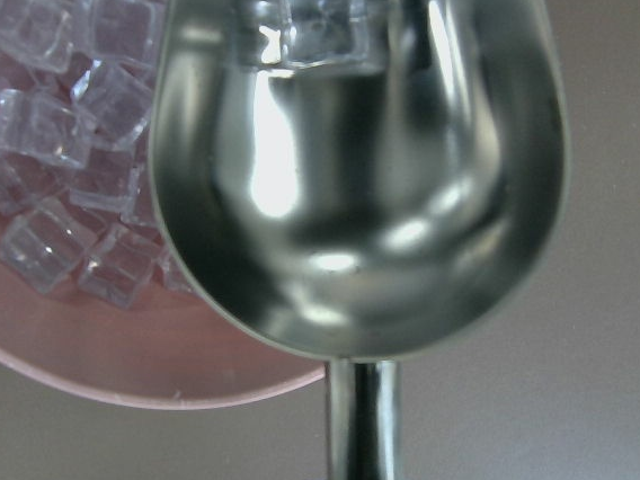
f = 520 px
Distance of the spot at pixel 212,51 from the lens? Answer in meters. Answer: 0.132 m.
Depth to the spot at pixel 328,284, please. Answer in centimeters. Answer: Close to 13.1 cm.
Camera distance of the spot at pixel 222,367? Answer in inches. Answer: Roughly 7.1 in from the viewpoint.
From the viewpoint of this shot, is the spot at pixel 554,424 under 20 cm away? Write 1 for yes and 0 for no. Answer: 0
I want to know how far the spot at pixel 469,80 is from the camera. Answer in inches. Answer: About 5.4 in.
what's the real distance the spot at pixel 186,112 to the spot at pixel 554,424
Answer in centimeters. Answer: 27.2 cm or so.
